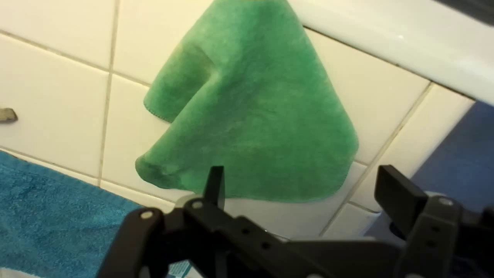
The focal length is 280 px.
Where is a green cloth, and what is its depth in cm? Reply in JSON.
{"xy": [254, 116], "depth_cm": 22.0}
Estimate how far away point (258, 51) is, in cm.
18.2
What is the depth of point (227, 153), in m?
0.237
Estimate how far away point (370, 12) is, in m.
0.188
